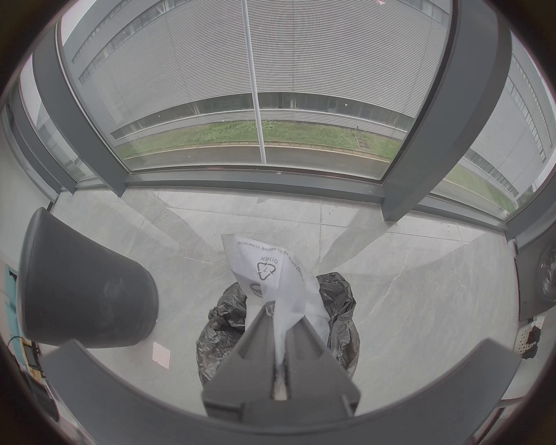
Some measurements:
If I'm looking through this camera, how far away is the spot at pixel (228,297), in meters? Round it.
0.21 m, roughly.

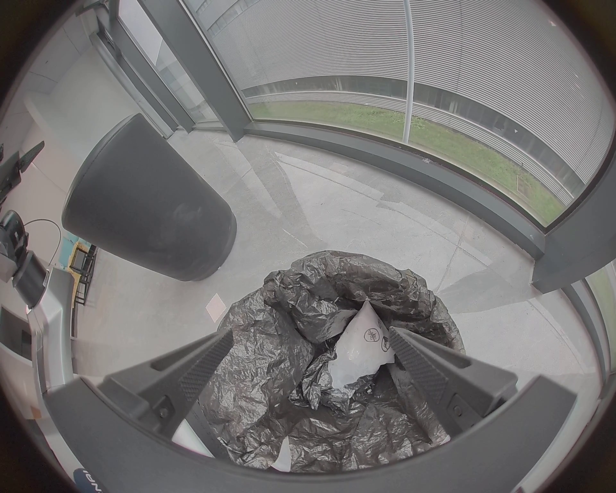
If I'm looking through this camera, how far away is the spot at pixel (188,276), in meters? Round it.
0.43 m, roughly.

